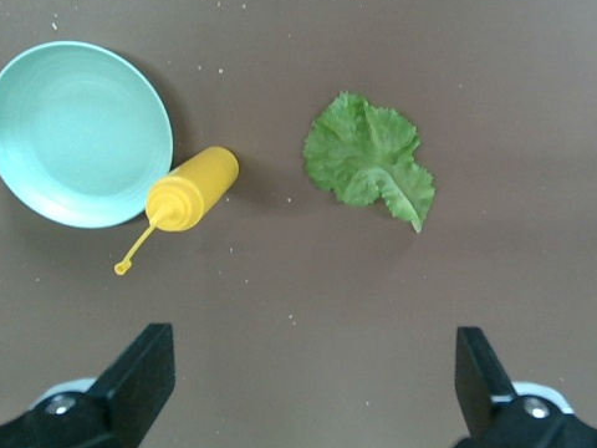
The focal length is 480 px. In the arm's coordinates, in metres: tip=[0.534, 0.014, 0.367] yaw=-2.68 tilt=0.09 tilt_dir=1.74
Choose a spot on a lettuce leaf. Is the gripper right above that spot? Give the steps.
Lettuce leaf: at (361, 144)
Spot straight below the gripper: (346, 151)
Gap right in the image: about 0.016 m
Gap up in the image: about 0.007 m
Image right, in the arm's axes = (cos(yaw), sin(yaw)) = (cos(-2.68), sin(-2.68)) = (-0.895, -0.445)
Image up, in the arm's axes = (-sin(yaw), cos(yaw)) = (0.445, -0.895)
Move = gap right * image right + gap up * image up = 0.016 * (-0.895, -0.445) + 0.007 * (0.445, -0.895) = (-0.011, -0.013) m
Goal = tip + move = (0.534, 0.014) + (-0.011, -0.013) = (0.523, 0.001) m
Distance to move = sqrt((-0.011)^2 + (-0.013)^2) = 0.017 m
Lined up (within 0.02 m)? 0.017 < 0.02, so yes
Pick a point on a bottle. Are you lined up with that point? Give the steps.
Bottle: at (180, 198)
Spot straight below the gripper: (346, 151)
Gap right in the image: about -0.129 m
Gap up in the image: about -0.013 m
Image right, in the arm's axes = (cos(yaw), sin(yaw)) = (cos(-2.68), sin(-2.68)) = (-0.895, -0.445)
Image up, in the arm's axes = (-sin(yaw), cos(yaw)) = (0.445, -0.895)
Move = gap right * image right + gap up * image up = -0.129 * (-0.895, -0.445) + (-0.013) * (0.445, -0.895) = (0.110, 0.069) m
Goal = tip + move = (0.534, 0.014) + (0.110, 0.069) = (0.644, 0.083) m
Distance to move = sqrt(0.110^2 + 0.069^2) = 0.130 m
Lined up (within 0.02 m)? 0.130 >= 0.02, so no
